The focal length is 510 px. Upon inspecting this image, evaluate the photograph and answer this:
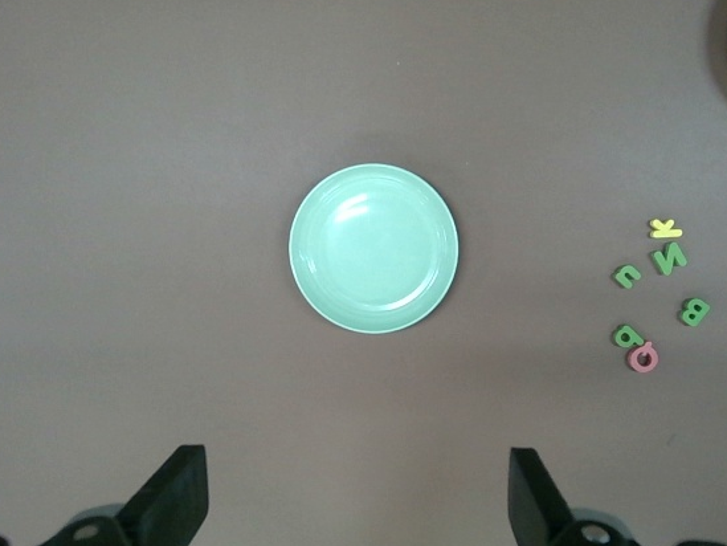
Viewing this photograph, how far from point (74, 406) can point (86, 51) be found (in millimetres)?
453

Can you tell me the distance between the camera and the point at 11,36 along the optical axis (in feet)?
2.130

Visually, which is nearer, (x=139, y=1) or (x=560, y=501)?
(x=560, y=501)

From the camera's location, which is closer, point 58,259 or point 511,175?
point 511,175

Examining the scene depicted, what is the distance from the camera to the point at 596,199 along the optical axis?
0.595 metres

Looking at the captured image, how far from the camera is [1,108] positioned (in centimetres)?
66.0

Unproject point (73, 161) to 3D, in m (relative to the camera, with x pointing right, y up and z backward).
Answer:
(-0.361, 0.139, -0.658)

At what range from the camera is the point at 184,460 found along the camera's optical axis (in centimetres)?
14.0

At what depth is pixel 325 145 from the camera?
2.042ft

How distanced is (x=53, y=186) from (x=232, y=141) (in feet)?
0.782

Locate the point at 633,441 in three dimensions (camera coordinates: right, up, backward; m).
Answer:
(0.340, -0.213, -0.621)

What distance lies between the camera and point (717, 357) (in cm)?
59.9

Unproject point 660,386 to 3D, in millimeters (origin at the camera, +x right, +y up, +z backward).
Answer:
(367, -140, -610)

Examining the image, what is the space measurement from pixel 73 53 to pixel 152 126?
0.129m

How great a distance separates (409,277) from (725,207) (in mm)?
381

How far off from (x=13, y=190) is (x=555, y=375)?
0.721 meters

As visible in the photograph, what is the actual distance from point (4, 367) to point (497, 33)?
0.756m

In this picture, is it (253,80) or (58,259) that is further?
(58,259)

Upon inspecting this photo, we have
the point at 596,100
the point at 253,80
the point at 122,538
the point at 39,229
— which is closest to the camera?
the point at 122,538

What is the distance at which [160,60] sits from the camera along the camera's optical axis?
633 mm

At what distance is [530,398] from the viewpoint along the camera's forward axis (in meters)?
0.629

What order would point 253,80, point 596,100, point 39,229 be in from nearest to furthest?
point 596,100, point 253,80, point 39,229

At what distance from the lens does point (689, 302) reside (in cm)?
59.2
